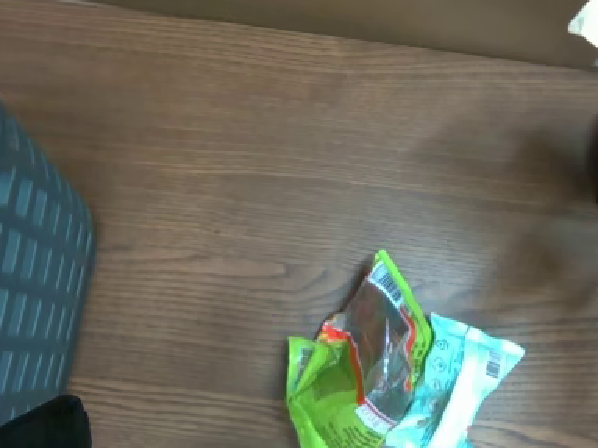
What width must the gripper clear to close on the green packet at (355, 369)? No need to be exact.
approximately 0.10 m
